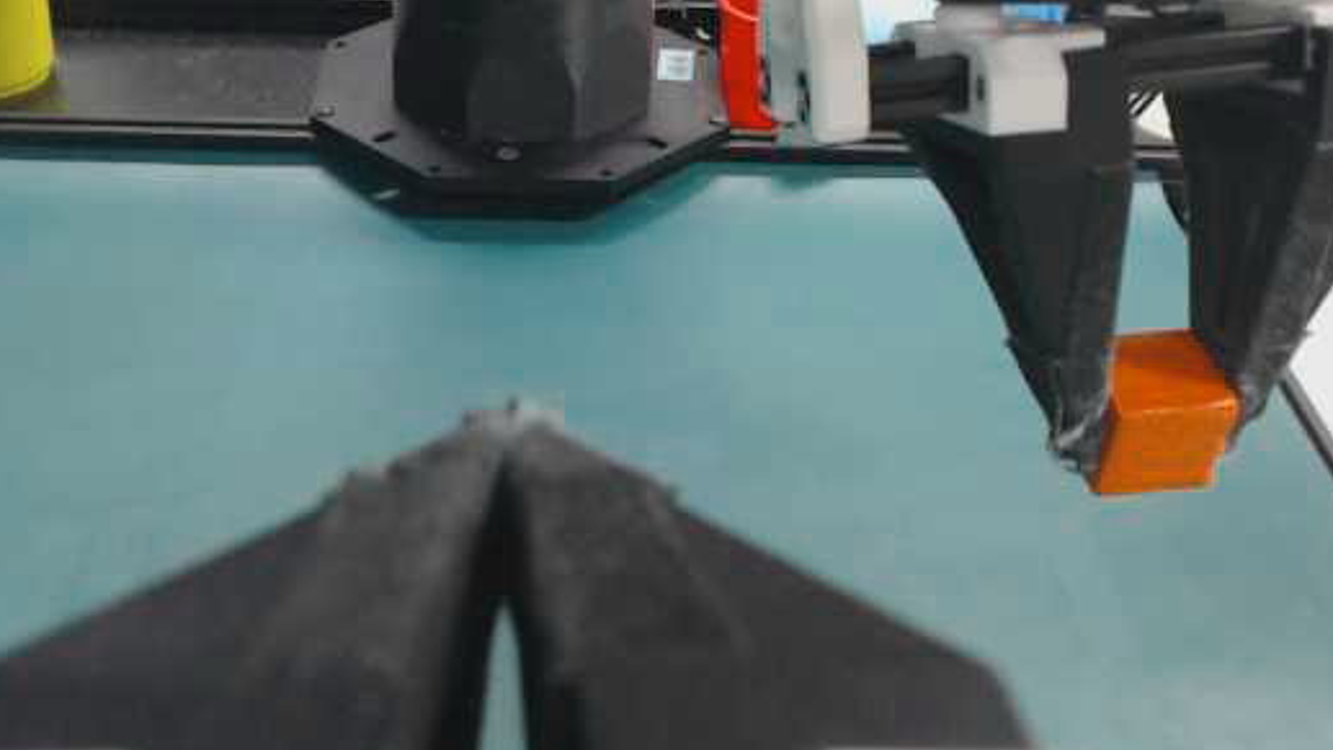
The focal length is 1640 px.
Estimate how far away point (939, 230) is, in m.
0.75
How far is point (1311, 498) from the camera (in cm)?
60.3
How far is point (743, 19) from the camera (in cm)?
81.8
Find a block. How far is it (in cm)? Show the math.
Position in the image: (1158, 411)
Edge pixels: (1156, 491), (1185, 332)
Apparent size = √((1185 − 1156)² + (491 − 332)²) = 162 px
Actual size ≈ 3.3 cm
Distance from the camera = focal length × actual size ÷ apparent size = 1640 × 3.3 ÷ 162 = 33.4 cm
